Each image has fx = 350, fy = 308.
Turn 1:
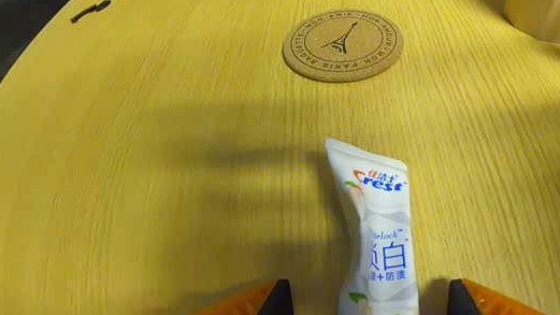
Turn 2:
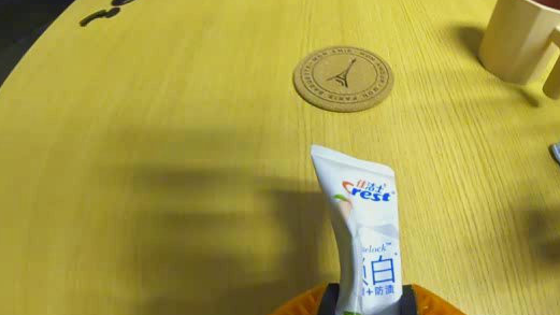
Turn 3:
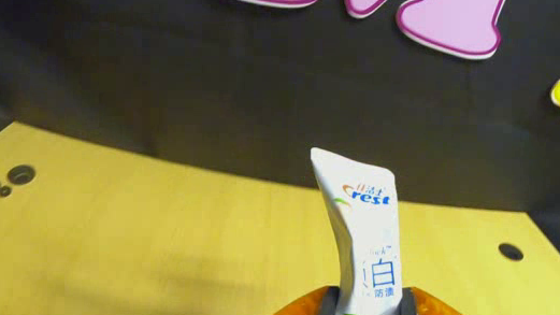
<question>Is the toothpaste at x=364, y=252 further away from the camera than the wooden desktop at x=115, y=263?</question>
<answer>Nope.</answer>
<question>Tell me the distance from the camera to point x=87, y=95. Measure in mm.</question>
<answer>472</answer>
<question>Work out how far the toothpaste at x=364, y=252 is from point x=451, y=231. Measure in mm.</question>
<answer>493</answer>
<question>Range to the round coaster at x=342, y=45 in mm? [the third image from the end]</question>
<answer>241</answer>
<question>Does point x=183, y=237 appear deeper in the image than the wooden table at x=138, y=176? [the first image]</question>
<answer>Nope.</answer>
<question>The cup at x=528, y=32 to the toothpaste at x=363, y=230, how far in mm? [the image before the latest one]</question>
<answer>265</answer>
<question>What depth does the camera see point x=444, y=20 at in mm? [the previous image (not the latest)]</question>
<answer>353</answer>
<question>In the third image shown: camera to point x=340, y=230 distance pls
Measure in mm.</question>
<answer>129</answer>
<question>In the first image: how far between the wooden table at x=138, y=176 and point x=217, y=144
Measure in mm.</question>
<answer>62</answer>
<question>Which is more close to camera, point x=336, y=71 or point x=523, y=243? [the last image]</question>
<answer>point x=336, y=71</answer>
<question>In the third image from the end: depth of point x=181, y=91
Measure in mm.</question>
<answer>254</answer>
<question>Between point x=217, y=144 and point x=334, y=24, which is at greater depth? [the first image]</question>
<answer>point x=334, y=24</answer>
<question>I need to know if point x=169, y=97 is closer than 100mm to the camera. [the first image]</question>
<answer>Nope.</answer>
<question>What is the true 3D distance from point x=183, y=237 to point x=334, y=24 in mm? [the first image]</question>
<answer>211</answer>
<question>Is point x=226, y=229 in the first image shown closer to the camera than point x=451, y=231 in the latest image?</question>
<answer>Yep.</answer>
